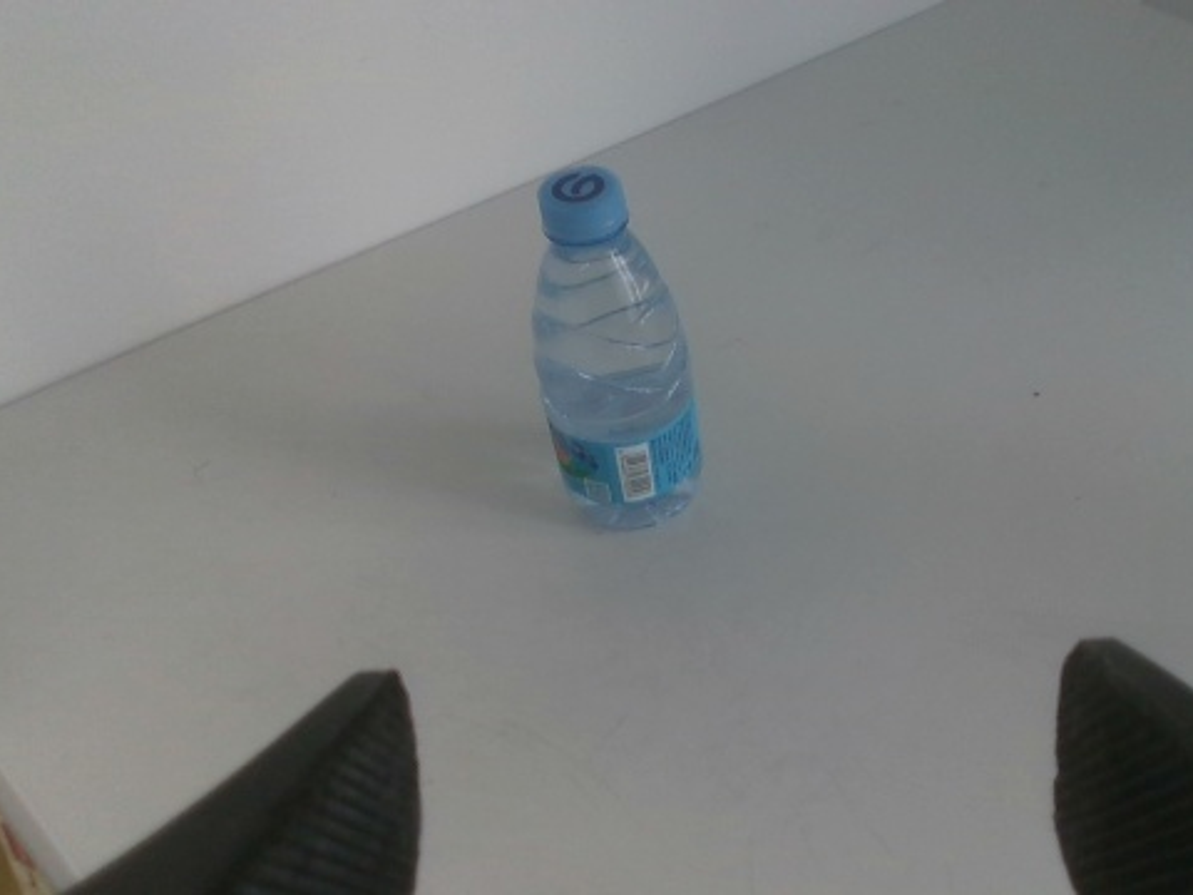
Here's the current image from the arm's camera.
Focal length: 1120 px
If you need the shorter item, which of the blue cap at (585, 212) or the bottle at (605, 321) should you not choose? Answer: the bottle
If one were laid flat on top of the other, which could completely hide the other from above, the blue cap at (585, 212) or the bottle at (605, 321)? Answer: the bottle
